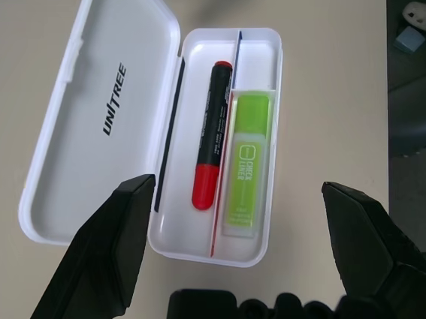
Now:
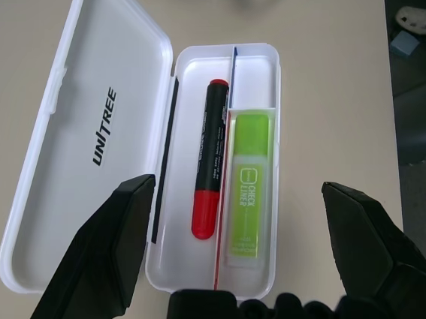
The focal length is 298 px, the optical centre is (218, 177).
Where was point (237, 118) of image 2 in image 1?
[239, 99]
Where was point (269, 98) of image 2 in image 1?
[270, 81]
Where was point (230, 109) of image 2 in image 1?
[232, 89]
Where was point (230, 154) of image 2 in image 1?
[231, 132]
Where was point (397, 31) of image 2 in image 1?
[403, 26]
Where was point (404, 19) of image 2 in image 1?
[411, 14]
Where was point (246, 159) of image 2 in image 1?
[245, 137]
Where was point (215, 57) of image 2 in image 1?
[220, 40]
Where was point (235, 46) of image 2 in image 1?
[240, 30]
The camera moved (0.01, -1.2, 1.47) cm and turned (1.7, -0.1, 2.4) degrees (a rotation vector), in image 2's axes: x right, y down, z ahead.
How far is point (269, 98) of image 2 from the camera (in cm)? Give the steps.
Same point in image 1: (270, 81)
Lens distortion: small
Corrected for the turn = (270, 81) rotated by (-1.7, 0.1, -2.4) degrees = (266, 89)
Disparity in y = 89 - 98 = -9 px, too small to triangulate
Estimated depth ~ 23.9 cm
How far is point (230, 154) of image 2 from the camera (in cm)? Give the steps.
Same point in image 1: (231, 132)
Lens distortion: small
Corrected for the turn = (231, 132) rotated by (-1.7, 0.1, -2.4) degrees = (230, 140)
Disparity in y = 140 - 154 = -14 px
Pixels from centre = 140 - 177 = -37 px
Depth = (focal length * move down - pixels from centre * move ahead) / disparity = (298 * (-1.2) - (-37) * 1.47) / (-14) = (-357.6 - (-54.39)) / (-14) = -303.21 / (-14) = 21.7 cm
